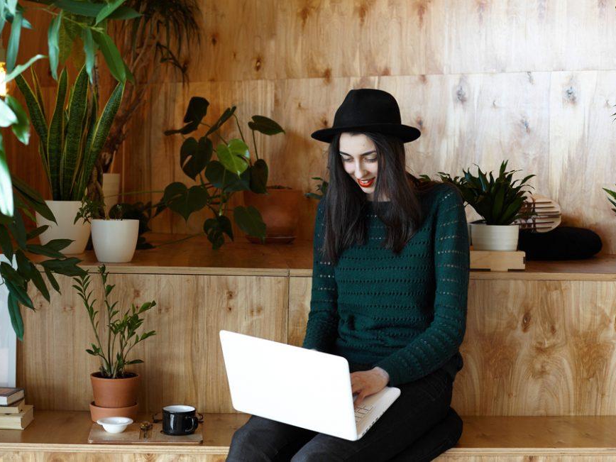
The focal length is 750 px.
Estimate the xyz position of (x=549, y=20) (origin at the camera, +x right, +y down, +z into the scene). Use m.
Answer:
(1.10, -0.95, 3.41)

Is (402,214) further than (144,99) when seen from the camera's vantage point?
No

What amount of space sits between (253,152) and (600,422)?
6.76ft

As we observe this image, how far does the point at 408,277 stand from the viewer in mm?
2033

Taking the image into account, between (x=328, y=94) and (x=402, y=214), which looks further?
(x=328, y=94)

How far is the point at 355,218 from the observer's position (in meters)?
2.11

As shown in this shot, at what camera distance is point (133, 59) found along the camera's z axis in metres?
3.52

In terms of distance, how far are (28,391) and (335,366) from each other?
1228 millimetres

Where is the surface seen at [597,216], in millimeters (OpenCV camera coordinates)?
(1318, -68, 3417)

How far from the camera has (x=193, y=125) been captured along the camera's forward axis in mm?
3424

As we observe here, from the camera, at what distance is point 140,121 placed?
3.80m

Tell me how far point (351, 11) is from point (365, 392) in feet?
7.49

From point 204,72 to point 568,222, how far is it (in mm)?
1877

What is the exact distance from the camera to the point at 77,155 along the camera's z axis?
269cm

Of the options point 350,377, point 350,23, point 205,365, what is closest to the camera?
point 350,377

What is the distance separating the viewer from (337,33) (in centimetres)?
359

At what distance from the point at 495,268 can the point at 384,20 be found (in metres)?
1.62

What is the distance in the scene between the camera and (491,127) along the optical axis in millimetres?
3489

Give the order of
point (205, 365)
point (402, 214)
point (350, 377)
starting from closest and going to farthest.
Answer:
point (350, 377), point (402, 214), point (205, 365)

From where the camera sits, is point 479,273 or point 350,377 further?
point 479,273

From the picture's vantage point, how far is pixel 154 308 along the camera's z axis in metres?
2.38

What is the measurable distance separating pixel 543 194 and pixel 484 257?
3.94 feet

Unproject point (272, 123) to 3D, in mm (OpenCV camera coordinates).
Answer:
(-158, -476, 3319)
